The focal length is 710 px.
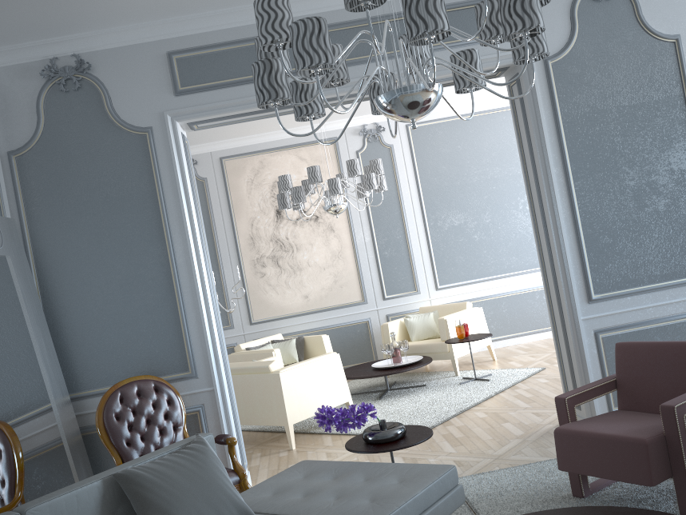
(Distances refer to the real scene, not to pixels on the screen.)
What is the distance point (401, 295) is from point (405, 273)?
0.25m

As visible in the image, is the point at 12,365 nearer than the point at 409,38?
No

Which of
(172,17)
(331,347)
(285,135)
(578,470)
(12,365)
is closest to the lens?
(578,470)

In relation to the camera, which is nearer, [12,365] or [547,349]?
[12,365]

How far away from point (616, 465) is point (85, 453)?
2.68 metres

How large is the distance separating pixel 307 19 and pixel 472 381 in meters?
4.68

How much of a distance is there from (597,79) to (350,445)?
2.55 metres

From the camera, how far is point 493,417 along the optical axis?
488cm

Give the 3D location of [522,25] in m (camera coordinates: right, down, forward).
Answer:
(0.51, -0.66, 2.04)

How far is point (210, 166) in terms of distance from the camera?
7.62 metres

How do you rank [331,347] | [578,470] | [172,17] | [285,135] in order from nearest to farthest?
[578,470]
[172,17]
[331,347]
[285,135]

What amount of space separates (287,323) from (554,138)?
418cm

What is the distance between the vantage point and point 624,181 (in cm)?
418

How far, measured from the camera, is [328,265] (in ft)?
25.2

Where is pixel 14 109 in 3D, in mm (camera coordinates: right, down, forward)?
(-1849, -835, 3929)

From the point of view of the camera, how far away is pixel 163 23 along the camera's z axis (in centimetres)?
394

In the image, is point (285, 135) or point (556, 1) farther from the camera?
point (285, 135)

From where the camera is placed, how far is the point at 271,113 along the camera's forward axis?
4231 millimetres

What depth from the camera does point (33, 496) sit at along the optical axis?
3.07m

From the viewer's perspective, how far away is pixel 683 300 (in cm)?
418

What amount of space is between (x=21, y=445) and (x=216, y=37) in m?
2.39

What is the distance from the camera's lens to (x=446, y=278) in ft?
25.5

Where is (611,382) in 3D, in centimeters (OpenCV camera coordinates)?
(125, 59, 336)
